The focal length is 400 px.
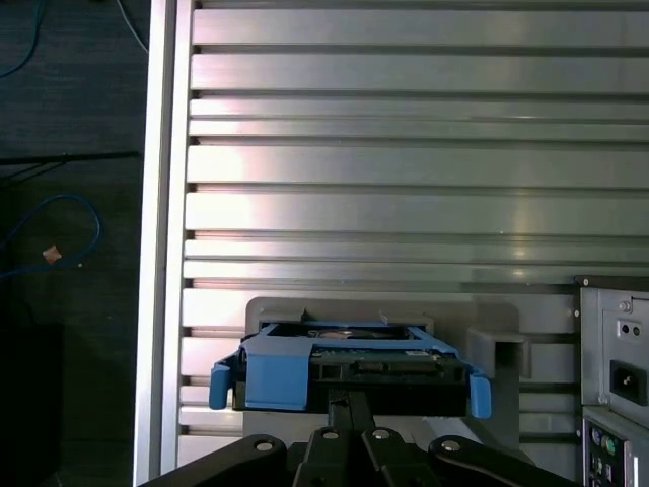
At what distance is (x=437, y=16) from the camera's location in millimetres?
333

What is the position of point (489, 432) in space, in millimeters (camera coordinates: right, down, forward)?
(129, 145, 313)

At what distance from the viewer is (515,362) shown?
28.7cm

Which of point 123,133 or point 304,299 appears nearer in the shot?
point 304,299

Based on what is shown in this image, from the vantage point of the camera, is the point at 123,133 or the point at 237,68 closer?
the point at 237,68

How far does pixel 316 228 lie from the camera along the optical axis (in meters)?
0.329

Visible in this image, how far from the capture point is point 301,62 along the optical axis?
33.5 cm

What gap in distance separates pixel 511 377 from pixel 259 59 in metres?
0.332

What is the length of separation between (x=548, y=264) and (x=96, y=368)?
1.201 meters

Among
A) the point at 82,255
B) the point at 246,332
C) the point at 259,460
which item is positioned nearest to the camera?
the point at 259,460

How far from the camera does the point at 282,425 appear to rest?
31.5cm

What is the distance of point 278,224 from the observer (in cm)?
33.0

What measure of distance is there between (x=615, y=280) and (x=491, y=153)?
0.428ft

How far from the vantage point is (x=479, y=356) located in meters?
0.293

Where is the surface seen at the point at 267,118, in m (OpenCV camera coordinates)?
(-0.048, -0.108, 0.335)

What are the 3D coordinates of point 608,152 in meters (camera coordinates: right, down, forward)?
(0.235, -0.079, 0.327)

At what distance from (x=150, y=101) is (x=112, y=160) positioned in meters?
0.959

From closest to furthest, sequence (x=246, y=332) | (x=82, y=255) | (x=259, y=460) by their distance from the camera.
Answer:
(x=259, y=460) < (x=246, y=332) < (x=82, y=255)

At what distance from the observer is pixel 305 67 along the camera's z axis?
0.335m

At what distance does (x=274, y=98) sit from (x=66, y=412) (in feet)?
3.943

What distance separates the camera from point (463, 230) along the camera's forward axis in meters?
0.326

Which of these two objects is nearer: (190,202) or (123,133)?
(190,202)

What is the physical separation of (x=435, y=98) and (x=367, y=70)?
2.41 inches
